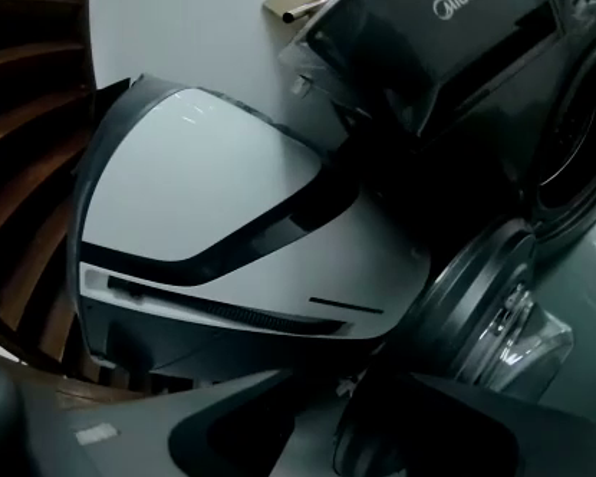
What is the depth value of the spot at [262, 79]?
From where the picture was taken, the spot at [262, 79] is about 1214 mm away.
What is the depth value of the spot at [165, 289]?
From where the picture was taken, the spot at [165, 289] is about 355 mm away.
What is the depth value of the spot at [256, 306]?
From where the picture was taken, the spot at [256, 306] is about 418 mm away.
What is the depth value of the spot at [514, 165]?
From where the picture was taken, the spot at [514, 165] is about 181 mm away.
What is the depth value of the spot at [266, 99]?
From where the picture was taken, the spot at [266, 99] is about 1269 mm away.
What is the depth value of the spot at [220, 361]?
From where the picture was taken, the spot at [220, 361] is about 483 mm away.
